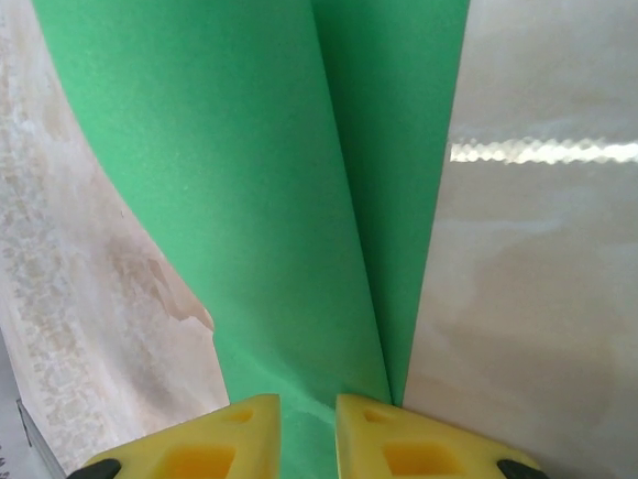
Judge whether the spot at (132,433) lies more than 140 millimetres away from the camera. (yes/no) yes
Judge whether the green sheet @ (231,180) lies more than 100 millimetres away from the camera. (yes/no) no
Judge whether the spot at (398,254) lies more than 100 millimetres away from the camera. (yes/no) no
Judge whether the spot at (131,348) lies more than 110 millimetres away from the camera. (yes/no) yes
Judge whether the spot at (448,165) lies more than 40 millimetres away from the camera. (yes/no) yes
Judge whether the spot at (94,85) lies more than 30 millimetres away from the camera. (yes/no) yes
